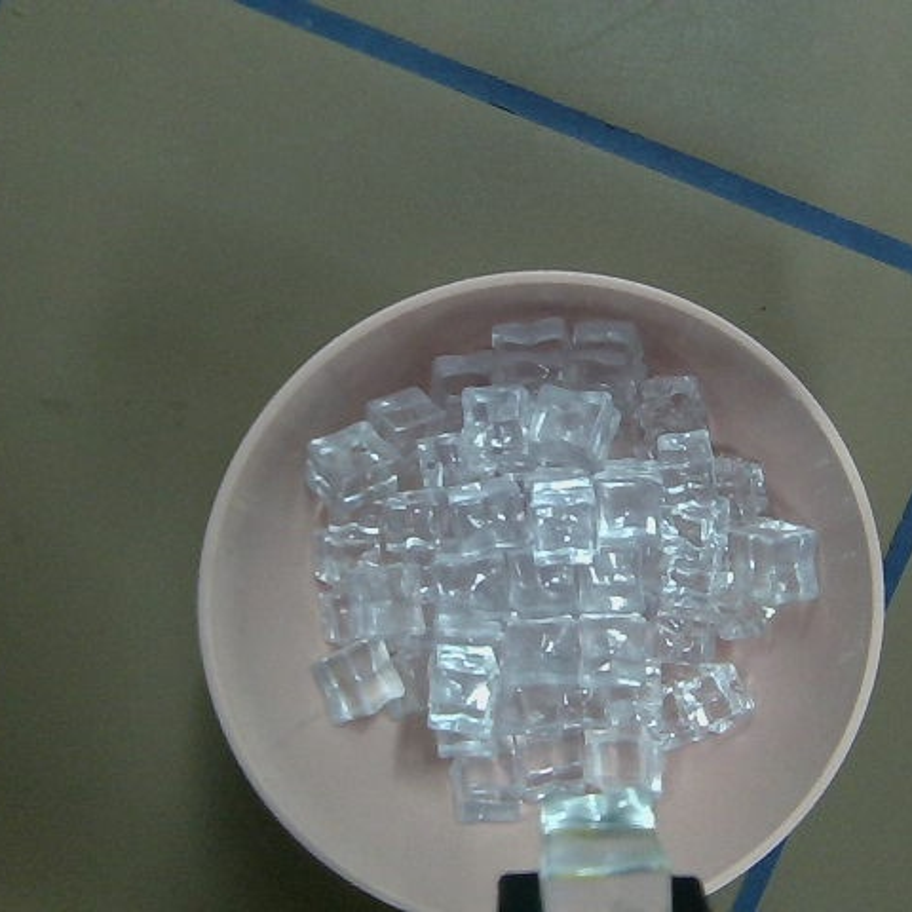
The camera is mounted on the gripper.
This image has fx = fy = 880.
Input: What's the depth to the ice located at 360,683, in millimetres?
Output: Approximately 311 millimetres
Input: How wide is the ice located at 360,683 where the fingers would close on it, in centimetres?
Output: Approximately 2.5 centimetres
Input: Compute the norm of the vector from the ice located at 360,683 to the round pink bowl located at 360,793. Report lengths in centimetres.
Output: Approximately 3.7 centimetres
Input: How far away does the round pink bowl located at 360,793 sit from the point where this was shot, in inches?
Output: Approximately 12.0 inches
